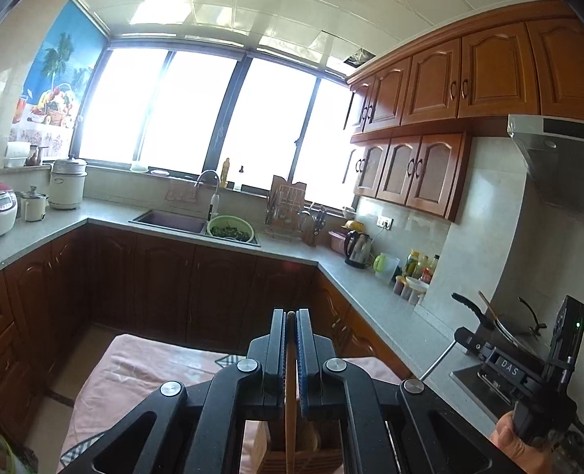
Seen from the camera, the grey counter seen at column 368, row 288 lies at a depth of 122.6 centimetres.
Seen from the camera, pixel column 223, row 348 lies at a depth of 149.0 centimetres.
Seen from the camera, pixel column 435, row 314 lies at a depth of 94.5 centimetres.
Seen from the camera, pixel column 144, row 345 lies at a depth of 48.6 centimetres.
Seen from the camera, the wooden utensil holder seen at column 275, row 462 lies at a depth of 24.0 centimetres.
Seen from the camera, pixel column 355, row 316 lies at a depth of 101.4 centimetres.
